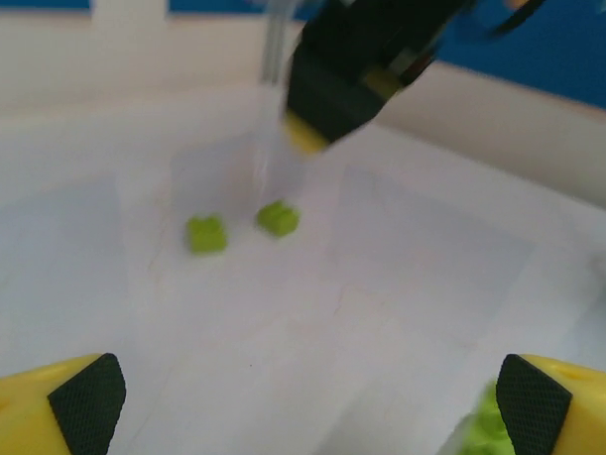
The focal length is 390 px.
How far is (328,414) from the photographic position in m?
0.247

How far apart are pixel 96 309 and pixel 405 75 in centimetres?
27.0

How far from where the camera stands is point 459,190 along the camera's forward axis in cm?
55.9

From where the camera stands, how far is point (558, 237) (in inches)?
19.33

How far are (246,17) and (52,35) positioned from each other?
0.384 meters

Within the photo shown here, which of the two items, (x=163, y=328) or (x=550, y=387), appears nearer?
(x=550, y=387)

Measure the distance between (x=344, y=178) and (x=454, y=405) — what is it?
12.93 inches

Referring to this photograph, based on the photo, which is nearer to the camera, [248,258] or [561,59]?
[248,258]

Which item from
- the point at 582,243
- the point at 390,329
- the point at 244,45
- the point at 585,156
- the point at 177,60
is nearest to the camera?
the point at 390,329

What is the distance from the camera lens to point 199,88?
29.95 inches

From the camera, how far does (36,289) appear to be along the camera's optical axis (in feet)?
0.954

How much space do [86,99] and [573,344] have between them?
0.699 metres

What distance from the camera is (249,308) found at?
31.0 centimetres

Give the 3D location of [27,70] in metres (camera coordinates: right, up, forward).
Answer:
(-0.373, 0.212, 0.523)

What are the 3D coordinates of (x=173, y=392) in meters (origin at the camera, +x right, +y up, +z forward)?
(-0.081, -0.103, 0.243)

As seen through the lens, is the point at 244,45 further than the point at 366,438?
Yes

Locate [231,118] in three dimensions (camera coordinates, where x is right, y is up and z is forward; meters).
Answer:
(-0.119, 0.182, 0.651)

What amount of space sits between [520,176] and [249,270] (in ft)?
1.829

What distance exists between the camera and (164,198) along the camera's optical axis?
42.0 centimetres

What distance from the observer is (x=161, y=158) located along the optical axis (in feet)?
1.630

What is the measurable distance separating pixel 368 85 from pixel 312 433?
0.210 metres

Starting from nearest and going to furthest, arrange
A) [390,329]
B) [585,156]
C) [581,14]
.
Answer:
[390,329]
[581,14]
[585,156]

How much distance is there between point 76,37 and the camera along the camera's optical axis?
1.822 feet
